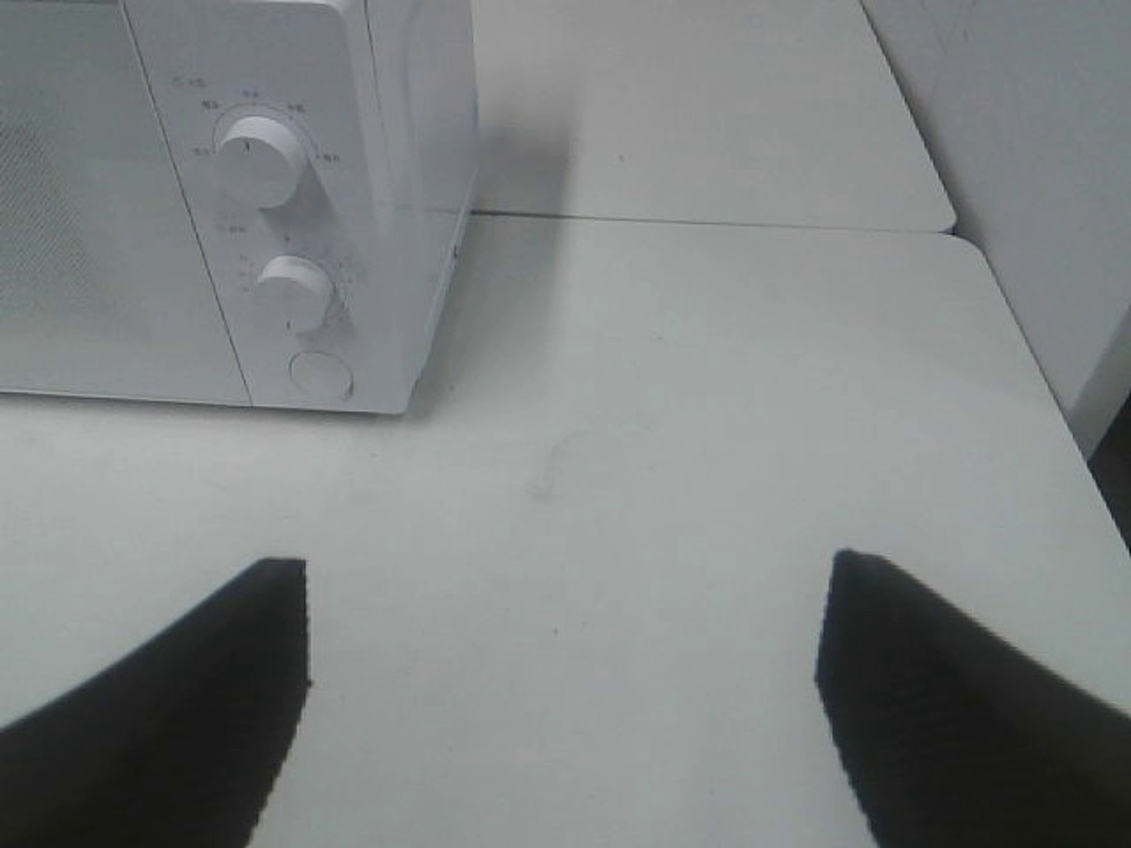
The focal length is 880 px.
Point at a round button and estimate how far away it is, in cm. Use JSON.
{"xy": [260, 158], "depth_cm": 39.1}
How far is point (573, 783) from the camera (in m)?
0.379
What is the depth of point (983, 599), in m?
0.449
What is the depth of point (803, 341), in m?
0.599
